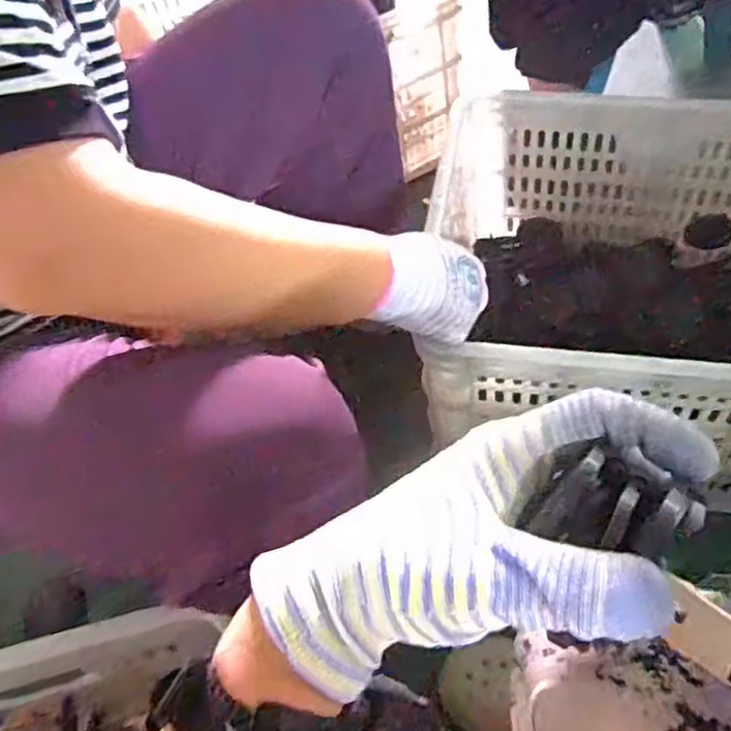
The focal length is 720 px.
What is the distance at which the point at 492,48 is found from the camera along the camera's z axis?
3.224 ft

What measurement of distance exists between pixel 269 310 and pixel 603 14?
72.8 centimetres

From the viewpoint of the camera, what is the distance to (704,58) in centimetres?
120.8

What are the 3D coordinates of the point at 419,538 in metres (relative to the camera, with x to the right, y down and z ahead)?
(0.019, 0.055, 0.239)

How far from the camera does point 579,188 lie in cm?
87.5

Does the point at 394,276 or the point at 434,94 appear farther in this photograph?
the point at 434,94

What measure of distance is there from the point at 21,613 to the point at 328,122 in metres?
0.536

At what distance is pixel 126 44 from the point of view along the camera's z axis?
872 millimetres

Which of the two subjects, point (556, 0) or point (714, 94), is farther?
point (714, 94)

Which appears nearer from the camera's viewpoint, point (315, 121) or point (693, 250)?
point (315, 121)

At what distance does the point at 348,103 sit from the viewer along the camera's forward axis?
29.36 inches

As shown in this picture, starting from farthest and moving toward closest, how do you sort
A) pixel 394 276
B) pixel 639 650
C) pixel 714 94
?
1. pixel 714 94
2. pixel 394 276
3. pixel 639 650

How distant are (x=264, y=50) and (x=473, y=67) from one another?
16.53 inches

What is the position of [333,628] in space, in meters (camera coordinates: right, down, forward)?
(-0.009, 0.085, 0.247)

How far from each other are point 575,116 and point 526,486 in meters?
0.662

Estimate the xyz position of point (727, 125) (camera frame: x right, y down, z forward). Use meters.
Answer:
(0.420, -0.278, 0.777)

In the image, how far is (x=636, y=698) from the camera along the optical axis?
0.899 feet

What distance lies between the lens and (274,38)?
2.287 feet

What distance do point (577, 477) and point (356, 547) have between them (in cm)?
7.8

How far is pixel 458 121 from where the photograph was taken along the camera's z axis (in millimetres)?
782

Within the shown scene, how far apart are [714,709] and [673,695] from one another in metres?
0.015

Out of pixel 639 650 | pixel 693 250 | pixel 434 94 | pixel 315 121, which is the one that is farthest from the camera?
pixel 434 94

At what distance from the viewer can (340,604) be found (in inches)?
9.66
